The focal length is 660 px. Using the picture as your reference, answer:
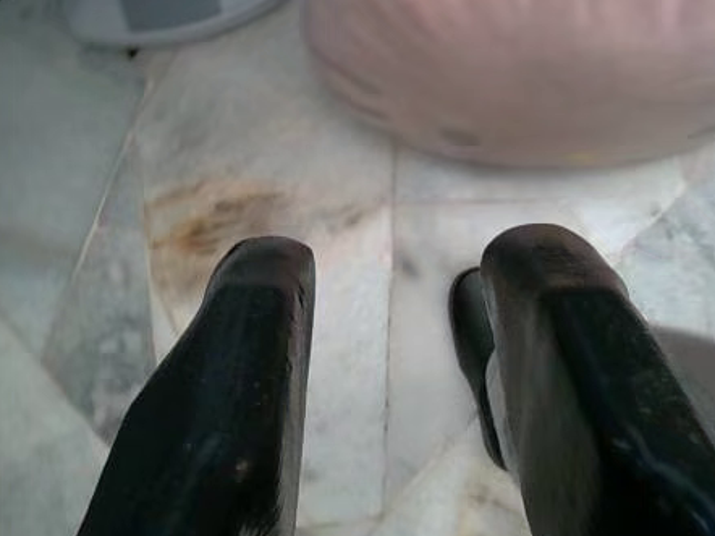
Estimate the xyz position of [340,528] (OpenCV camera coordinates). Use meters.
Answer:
(-0.017, 0.254, 0.662)

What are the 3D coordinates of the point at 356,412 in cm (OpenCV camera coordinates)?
(-0.1, 14.0, 65.6)

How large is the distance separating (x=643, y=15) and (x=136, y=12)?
479 mm

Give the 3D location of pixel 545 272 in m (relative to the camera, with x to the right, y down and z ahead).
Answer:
(0.023, 0.001, 0.080)

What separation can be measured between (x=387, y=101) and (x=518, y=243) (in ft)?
1.361

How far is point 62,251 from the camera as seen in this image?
0.693 m

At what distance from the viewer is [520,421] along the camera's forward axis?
3.46 inches

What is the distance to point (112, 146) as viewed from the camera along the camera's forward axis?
2.250ft

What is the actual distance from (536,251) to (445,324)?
56.2cm

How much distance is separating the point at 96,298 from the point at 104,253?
0.048 metres

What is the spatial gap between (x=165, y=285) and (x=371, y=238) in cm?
21.7

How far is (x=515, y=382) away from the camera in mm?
91

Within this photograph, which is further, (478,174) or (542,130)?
(478,174)

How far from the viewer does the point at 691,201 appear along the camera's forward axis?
61.3 centimetres

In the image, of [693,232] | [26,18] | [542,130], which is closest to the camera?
[542,130]

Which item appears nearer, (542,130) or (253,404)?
(253,404)

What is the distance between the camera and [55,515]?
703 mm

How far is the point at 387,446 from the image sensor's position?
65.2cm

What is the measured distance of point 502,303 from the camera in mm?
93

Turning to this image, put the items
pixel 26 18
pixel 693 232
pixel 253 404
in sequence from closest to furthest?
pixel 253 404, pixel 693 232, pixel 26 18

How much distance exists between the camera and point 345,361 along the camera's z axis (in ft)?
2.154

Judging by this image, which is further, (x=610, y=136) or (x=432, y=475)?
(x=432, y=475)

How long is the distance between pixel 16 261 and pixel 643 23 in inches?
25.03
